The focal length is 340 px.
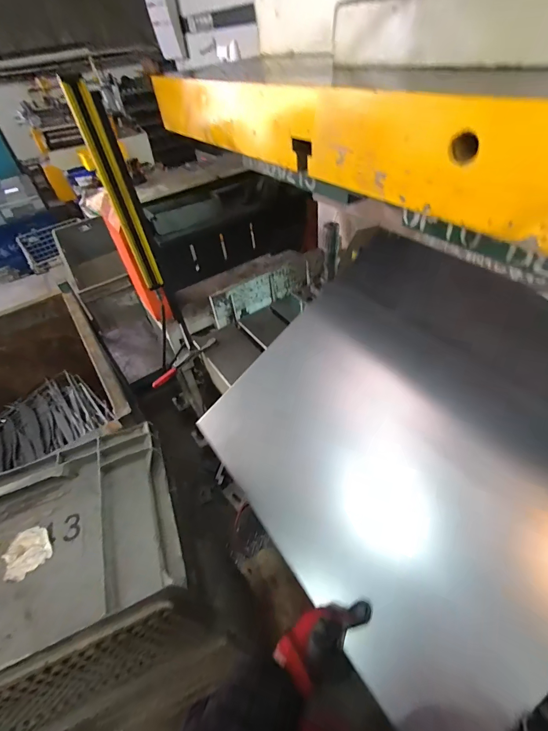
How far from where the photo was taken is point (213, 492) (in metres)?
1.821

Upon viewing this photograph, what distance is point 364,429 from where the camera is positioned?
795mm

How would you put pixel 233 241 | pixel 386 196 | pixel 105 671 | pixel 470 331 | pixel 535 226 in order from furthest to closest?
pixel 233 241 > pixel 470 331 > pixel 105 671 > pixel 386 196 > pixel 535 226

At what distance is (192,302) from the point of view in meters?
1.383

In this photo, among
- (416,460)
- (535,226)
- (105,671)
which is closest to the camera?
(535,226)

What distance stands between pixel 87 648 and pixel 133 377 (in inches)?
93.23

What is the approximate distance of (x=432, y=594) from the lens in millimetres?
698

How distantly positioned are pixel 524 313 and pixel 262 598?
1.087 meters

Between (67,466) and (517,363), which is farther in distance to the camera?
(517,363)

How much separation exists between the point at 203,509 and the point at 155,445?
145.6cm

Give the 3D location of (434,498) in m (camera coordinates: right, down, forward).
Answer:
(0.345, 0.284, 0.725)

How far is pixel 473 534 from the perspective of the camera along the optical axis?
2.181 ft

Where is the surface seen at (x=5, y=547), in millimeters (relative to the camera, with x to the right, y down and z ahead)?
(-363, 246, 457)

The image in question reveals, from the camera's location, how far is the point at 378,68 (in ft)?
1.302

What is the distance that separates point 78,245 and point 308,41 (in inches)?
80.98

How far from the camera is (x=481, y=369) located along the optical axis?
0.653 meters

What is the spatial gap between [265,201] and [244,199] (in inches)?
3.82

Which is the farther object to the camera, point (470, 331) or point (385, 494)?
point (385, 494)

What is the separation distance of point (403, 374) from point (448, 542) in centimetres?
35.7

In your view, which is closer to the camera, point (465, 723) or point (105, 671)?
point (465, 723)

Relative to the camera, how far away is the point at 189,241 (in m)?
1.271

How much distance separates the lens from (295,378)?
0.794m

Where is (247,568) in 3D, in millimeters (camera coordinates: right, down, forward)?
(-98, 753, 1252)
